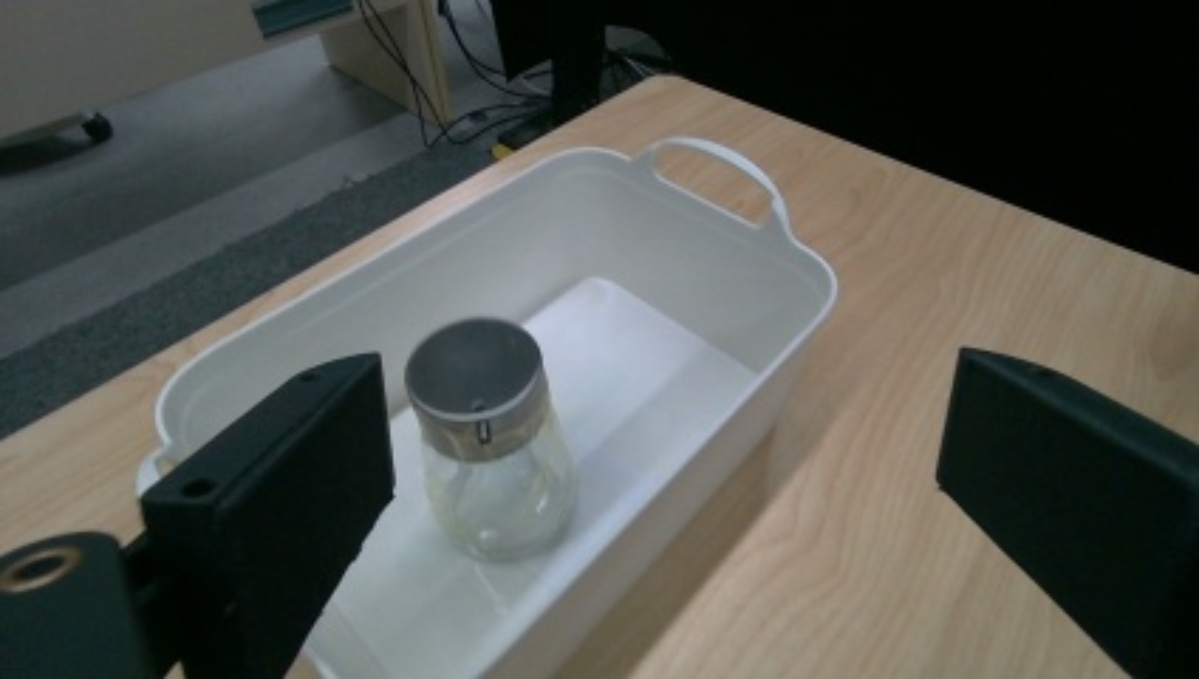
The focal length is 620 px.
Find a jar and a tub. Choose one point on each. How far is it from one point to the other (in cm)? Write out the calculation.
Jar: pixel (496, 456), depth ≈ 22.8 cm
Tub: pixel (793, 301), depth ≈ 30.9 cm
Difference across the image ≈ 15.0 cm
Depth difference = 30.9 - 22.8 = 8.1 cm
Straight-line distance = √(difference across the image² + depth difference²) = √(15.0² + 8.1²) = 17.0 cm
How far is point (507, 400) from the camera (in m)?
0.218
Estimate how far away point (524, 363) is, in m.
0.229
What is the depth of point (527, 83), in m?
1.928
